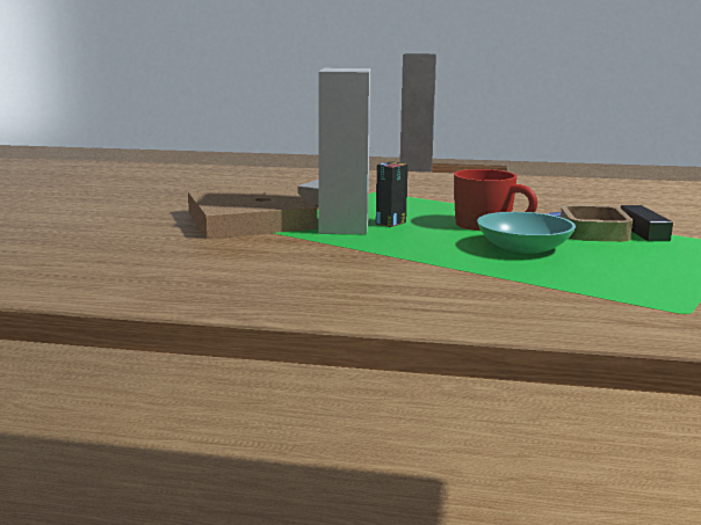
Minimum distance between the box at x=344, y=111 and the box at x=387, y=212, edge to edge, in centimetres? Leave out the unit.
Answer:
1
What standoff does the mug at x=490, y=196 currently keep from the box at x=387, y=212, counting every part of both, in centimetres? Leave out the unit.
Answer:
5
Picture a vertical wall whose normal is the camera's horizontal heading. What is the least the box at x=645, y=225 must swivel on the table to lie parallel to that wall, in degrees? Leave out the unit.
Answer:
86
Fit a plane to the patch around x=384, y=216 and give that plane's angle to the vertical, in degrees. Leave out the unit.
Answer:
0
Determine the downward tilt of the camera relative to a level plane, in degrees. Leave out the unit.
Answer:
17
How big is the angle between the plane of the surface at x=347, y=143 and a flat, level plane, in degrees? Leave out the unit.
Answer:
90
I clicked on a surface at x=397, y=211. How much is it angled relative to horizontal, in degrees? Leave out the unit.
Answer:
90
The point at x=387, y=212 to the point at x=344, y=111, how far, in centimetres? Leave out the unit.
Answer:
14
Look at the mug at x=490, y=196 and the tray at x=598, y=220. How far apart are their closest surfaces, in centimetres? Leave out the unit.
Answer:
4
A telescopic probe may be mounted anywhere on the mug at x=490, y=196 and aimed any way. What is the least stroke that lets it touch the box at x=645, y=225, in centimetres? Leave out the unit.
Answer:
12
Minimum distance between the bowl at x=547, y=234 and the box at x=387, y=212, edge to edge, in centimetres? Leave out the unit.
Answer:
11
